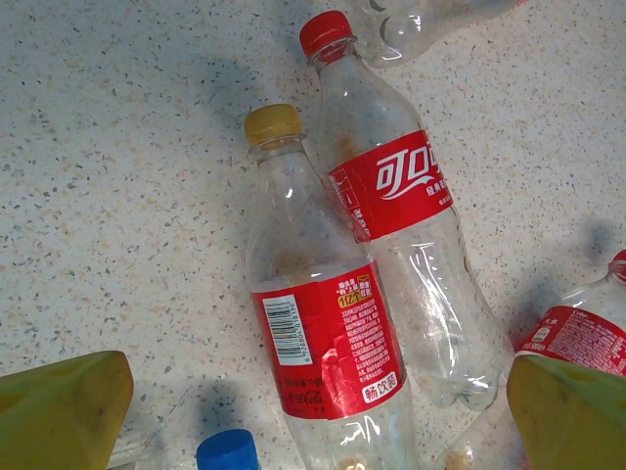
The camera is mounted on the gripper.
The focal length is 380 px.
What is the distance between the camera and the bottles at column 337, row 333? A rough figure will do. 18cm.
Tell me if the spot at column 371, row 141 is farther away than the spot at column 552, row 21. No.
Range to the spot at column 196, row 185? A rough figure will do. 23cm.
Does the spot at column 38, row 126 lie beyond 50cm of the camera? No.
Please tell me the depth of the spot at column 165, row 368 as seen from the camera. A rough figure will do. 21cm.
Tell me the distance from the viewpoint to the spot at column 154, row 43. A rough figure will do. 22cm.
